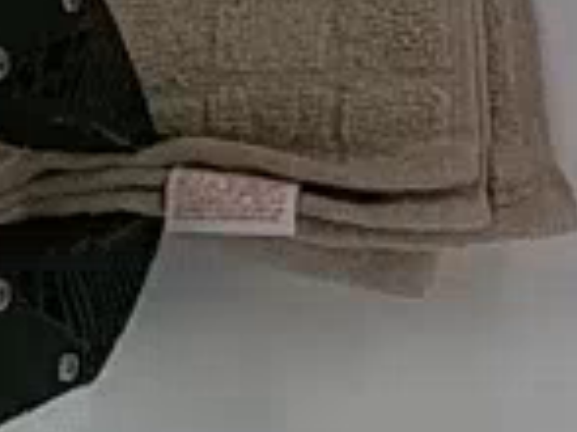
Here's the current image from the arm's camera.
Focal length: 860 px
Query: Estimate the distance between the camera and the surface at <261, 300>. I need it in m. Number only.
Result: 0.198
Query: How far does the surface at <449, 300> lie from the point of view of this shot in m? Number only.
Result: 0.197
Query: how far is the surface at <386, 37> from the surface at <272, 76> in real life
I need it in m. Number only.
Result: 0.027
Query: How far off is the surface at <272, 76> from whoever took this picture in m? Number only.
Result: 0.191
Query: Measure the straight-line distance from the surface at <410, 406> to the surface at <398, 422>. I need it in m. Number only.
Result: 0.004
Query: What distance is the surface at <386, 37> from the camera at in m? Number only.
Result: 0.190
